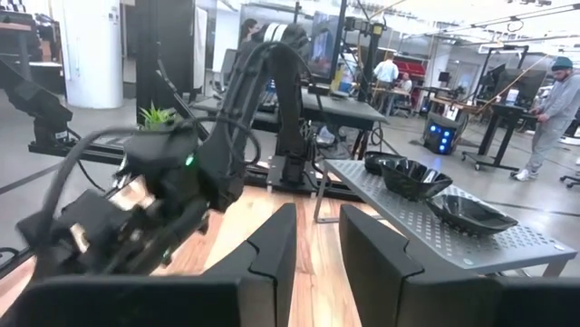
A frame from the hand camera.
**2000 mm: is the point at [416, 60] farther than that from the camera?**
yes

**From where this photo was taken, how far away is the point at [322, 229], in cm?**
Estimated at 59.0 cm.

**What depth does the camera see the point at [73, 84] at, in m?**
I'd estimate 3.596 m.

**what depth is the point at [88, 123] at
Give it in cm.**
Depth: 328.7 cm.

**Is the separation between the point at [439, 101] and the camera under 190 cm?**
no

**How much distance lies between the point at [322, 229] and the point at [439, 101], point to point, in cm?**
Roughly 474.6 cm.

